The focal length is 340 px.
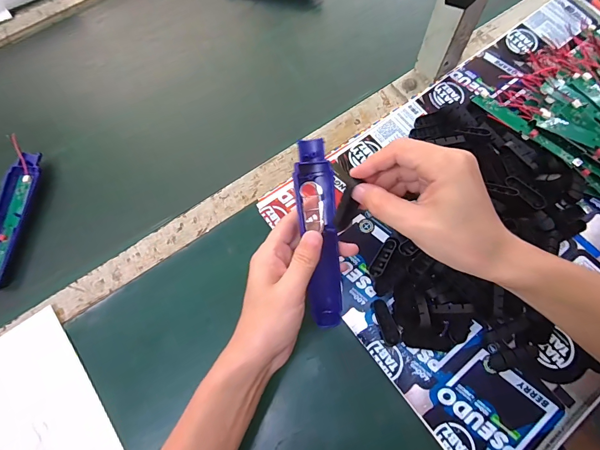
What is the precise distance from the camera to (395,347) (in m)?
0.354

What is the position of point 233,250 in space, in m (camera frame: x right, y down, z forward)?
(-0.079, 0.030, 0.419)

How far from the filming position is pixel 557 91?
0.388m

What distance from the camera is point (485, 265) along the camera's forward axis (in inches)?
9.47

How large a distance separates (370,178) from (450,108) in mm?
198

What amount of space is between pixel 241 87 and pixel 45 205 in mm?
299

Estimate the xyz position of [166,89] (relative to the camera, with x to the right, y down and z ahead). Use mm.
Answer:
(-185, -190, 493)

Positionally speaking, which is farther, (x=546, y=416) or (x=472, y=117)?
(x=472, y=117)

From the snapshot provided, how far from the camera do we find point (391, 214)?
0.851 feet

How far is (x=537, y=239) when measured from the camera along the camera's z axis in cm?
35.5

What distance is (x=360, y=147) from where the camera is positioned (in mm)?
433

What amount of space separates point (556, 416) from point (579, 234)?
0.196 meters

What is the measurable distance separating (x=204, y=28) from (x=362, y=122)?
291 mm

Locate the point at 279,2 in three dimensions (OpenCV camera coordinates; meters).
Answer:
(-0.031, -0.365, 0.566)

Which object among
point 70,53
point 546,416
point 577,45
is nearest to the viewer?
point 546,416

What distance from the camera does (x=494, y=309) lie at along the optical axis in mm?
344

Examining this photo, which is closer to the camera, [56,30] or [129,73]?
[129,73]

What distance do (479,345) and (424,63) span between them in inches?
14.09

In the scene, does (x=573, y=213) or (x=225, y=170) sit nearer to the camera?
(x=573, y=213)

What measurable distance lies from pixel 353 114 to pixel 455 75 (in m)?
0.149

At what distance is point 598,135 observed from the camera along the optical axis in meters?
0.378

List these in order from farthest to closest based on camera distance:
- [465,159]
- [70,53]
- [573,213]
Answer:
1. [70,53]
2. [573,213]
3. [465,159]

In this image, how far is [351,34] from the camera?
536 millimetres
